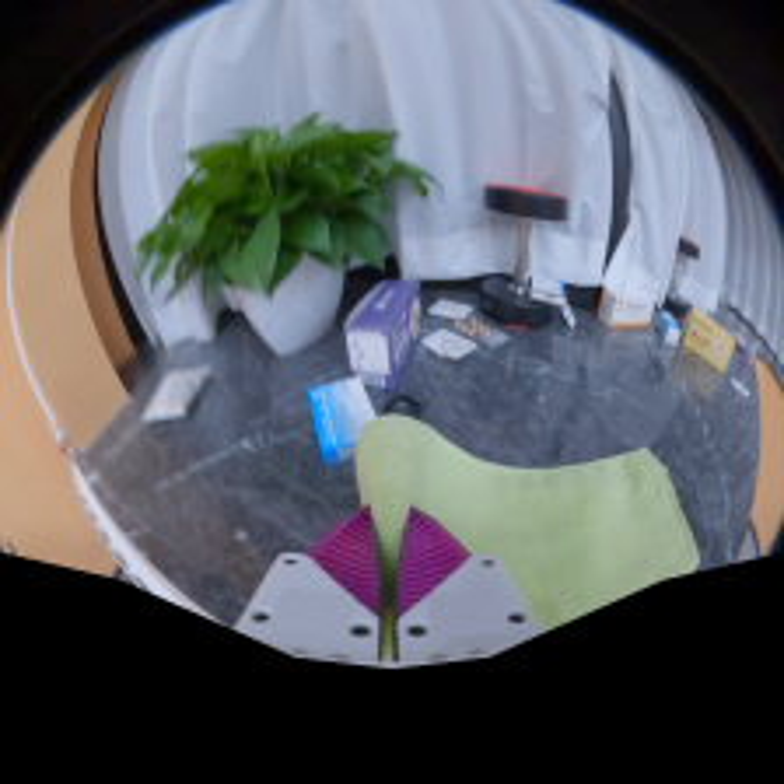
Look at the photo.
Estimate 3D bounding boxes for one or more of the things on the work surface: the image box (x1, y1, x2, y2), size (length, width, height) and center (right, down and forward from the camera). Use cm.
- blue and white box: [308, 378, 374, 466]; [11.1, 7.2, 2.6]; [-5.9, 3.4, 37.3] cm

